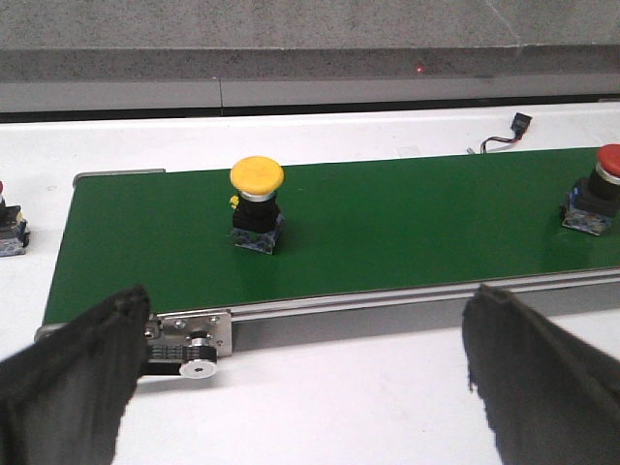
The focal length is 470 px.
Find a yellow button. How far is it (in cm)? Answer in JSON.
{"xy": [255, 174], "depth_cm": 33.9}
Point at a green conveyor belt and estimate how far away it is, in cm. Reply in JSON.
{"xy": [438, 220], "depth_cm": 41.7}
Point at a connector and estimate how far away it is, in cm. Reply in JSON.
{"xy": [519, 125], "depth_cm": 62.5}
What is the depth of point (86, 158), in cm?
53.9
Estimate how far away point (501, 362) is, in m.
0.09
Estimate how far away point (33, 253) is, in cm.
44.8
